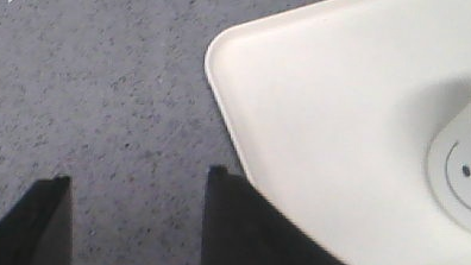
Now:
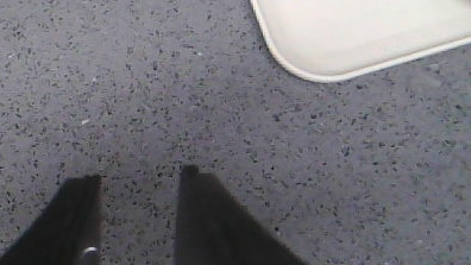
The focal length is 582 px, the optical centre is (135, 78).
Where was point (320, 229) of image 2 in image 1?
out of view
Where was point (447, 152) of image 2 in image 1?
out of view
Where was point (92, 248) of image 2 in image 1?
on the gripper
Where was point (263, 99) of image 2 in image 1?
out of view
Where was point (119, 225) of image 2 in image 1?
out of view
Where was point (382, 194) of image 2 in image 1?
out of view
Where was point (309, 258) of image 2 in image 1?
out of view
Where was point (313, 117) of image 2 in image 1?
out of view
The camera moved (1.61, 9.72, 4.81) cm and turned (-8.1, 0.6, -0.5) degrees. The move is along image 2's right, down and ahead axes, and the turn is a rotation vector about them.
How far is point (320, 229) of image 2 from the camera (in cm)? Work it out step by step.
Same point in image 1: out of view, so can't triangulate
Depth ~ 31.3 cm
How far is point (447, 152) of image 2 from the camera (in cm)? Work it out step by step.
Same point in image 1: out of view, so can't triangulate
Depth ~ 32.1 cm
